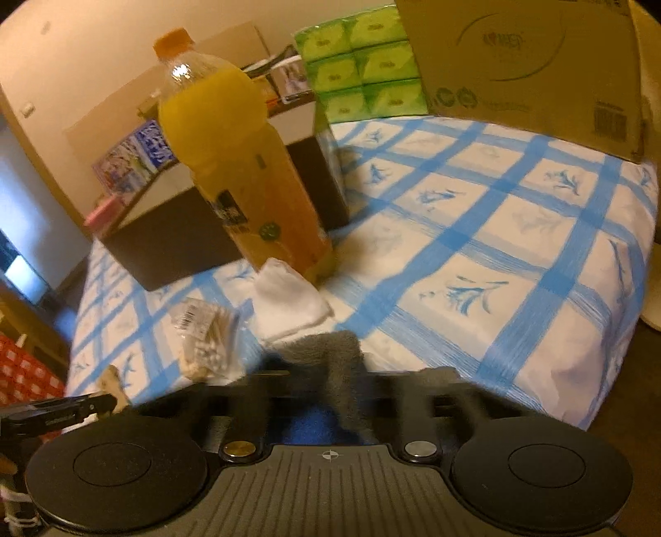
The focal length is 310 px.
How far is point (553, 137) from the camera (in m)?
0.331
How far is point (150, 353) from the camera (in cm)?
33.1
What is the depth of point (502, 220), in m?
0.275
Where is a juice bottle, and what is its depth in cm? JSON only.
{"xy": [212, 110], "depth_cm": 18.6}
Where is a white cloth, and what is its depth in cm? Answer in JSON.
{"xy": [288, 305], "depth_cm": 28.4}
